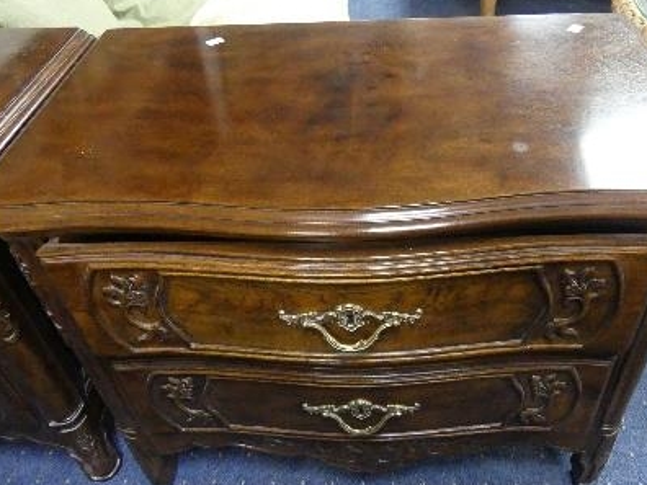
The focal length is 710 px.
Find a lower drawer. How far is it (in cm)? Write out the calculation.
Pixel: (366, 400)
Edges: (126, 400), (597, 400)
Apparent span = 597 - 126 = 471 px
Actual span: about 57.0 cm
Depth = focal length * actual span / apparent span = 710 * 57.0 / 471 = 85.9 cm
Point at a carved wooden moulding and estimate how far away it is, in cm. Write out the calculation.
Pixel: (355, 325)
Edges: (95, 315), (615, 306)
Apparent span = sqrt((615 - 95)^2 + (315 - 306)^2) = 520 px
Actual span: about 54.5 cm
Depth = focal length * actual span / apparent span = 710 * 54.5 / 520 = 74.4 cm
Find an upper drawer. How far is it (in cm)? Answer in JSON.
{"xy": [358, 294], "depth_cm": 71.4}
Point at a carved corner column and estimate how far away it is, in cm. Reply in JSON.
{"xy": [639, 355], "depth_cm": 80.8}
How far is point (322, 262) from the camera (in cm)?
68.8
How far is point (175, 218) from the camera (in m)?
0.673
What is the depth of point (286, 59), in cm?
88.3
